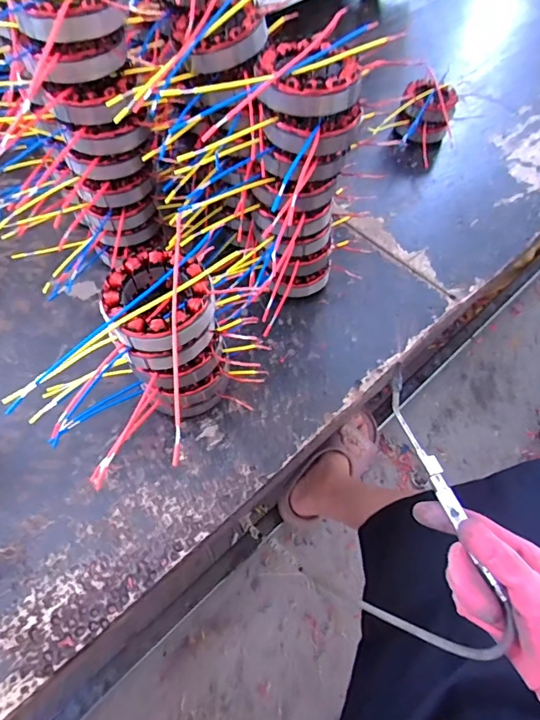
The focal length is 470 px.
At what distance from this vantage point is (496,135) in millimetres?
789

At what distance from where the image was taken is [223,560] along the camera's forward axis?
0.779m

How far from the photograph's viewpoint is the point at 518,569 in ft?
0.986

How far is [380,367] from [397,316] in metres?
0.081

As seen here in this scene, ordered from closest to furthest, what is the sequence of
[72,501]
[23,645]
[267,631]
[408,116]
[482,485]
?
[23,645] → [72,501] → [482,485] → [408,116] → [267,631]

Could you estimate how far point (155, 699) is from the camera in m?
0.796

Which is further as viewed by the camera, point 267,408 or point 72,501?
point 267,408

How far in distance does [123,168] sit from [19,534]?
0.365 metres

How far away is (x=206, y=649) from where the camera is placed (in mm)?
837

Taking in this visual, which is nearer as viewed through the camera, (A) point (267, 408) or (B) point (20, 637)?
(B) point (20, 637)

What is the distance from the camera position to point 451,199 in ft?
2.228

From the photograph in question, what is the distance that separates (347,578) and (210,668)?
29.3cm

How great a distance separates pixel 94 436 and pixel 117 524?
93 mm

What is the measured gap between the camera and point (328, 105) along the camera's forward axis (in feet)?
1.234

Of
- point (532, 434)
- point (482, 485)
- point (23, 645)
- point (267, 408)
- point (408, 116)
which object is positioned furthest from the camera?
point (532, 434)

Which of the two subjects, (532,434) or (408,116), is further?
(532,434)

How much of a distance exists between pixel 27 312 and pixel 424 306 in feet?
1.553

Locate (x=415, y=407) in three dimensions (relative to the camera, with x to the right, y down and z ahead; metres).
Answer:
(0.344, 0.111, 1.103)

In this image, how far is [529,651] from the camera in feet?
0.972

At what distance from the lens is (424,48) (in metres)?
0.983

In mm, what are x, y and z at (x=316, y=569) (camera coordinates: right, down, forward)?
(90, 407, 910)

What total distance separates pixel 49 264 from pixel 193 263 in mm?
304

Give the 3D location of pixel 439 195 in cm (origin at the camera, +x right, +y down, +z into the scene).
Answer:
(25.2, -24.4, 69.7)
